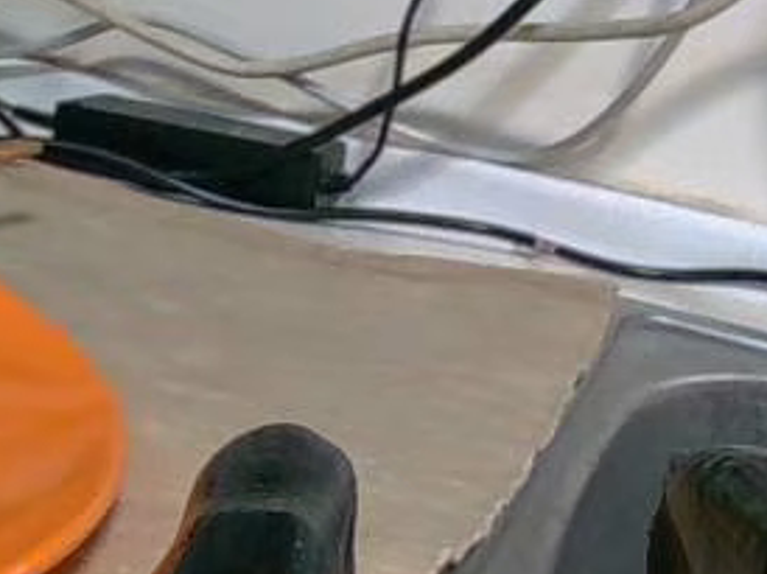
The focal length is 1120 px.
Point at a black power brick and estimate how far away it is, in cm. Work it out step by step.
Location: (236, 158)
Endpoints: (53, 124), (337, 178)
Span in the image = sqrt((337 - 53)^2 + (178 - 124)^2) = 289 px
Physical span ≈ 14.1 cm
Depth = focal length * physical span / span in the image = 1120 * 14.1 / 289 = 54.6 cm
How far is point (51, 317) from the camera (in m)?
0.331
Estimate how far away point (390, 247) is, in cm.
50.8
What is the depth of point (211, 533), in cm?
8.0
